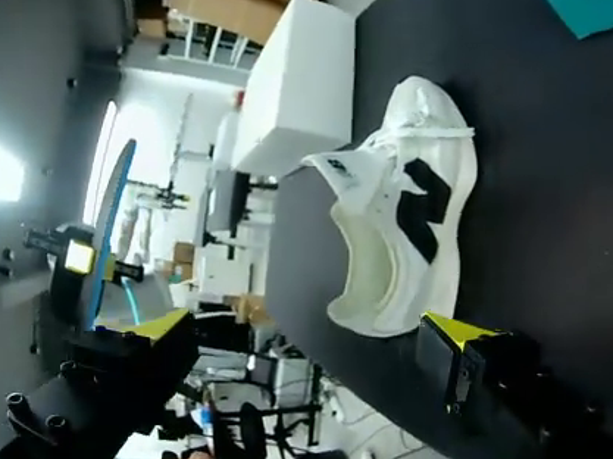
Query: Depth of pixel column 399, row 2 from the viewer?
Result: Relative to the camera, pixel column 399, row 2 sits at a depth of 41.1 cm.
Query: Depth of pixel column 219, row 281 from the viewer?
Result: Relative to the camera, pixel column 219, row 281 sits at a depth of 378.2 cm.
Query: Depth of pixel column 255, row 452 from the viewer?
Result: Relative to the camera, pixel column 255, row 452 sits at a depth of 187.1 cm.
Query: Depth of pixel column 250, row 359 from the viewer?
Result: Relative to the camera, pixel column 250, row 359 sits at a depth of 197.4 cm.
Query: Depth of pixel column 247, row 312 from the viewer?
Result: Relative to the camera, pixel column 247, row 312 sits at a depth of 299.4 cm.
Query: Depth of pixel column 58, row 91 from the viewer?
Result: Relative to the camera, pixel column 58, row 91 sits at a depth of 292.4 cm.
